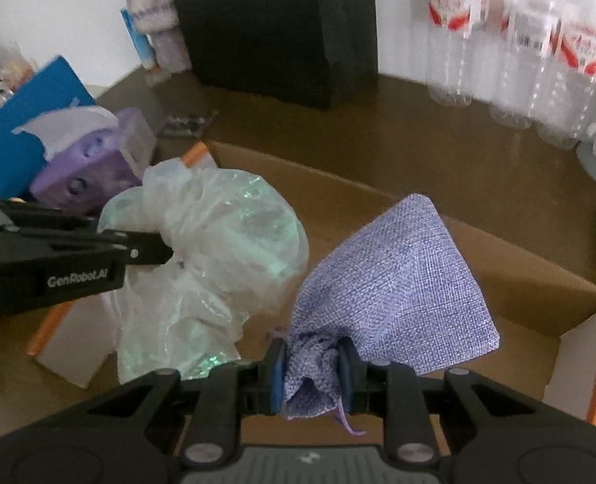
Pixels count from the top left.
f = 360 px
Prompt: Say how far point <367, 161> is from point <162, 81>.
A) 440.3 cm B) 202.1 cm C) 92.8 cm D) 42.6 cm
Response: D

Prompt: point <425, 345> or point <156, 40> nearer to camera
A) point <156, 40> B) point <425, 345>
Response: B

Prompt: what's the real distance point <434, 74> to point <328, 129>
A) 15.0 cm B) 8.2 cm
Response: A

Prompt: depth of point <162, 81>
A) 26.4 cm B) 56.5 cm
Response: B

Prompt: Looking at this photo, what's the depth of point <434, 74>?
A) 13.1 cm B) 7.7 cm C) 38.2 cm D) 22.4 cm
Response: C

